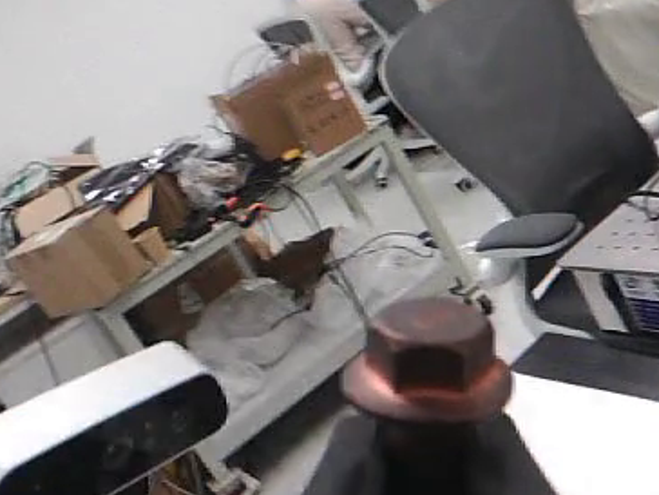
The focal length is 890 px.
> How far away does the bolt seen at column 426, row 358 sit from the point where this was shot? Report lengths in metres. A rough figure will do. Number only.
0.09
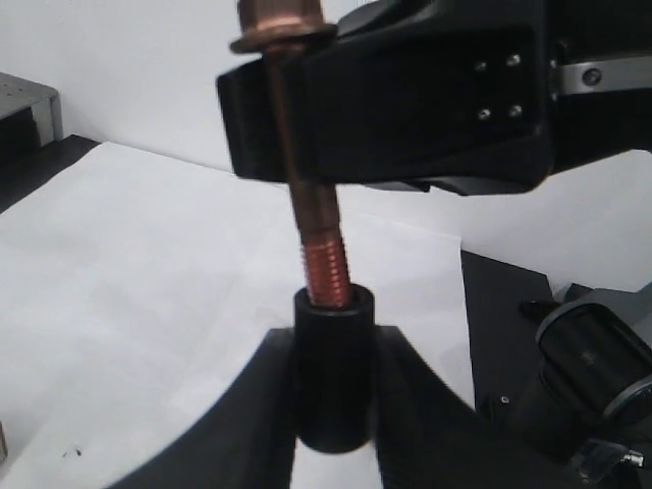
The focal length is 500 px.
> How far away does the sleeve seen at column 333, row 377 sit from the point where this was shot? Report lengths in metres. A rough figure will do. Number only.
0.10
